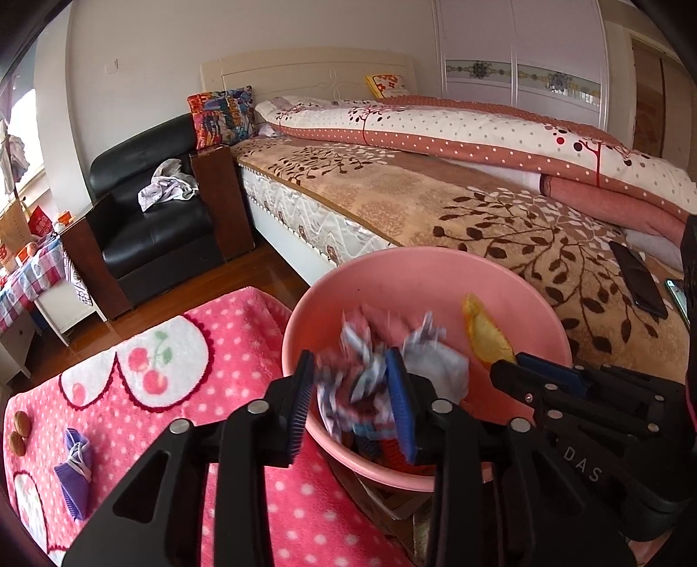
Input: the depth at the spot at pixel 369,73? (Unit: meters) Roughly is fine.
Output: Depth: 1.60m.
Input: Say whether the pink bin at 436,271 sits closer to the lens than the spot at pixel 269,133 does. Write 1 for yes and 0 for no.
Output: 1
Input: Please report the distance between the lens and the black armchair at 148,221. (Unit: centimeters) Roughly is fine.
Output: Its depth is about 91cm.
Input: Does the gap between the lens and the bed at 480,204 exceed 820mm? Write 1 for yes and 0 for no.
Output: 0
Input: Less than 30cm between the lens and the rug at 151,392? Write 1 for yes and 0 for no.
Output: 1
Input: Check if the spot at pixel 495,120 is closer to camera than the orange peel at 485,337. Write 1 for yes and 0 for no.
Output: 0
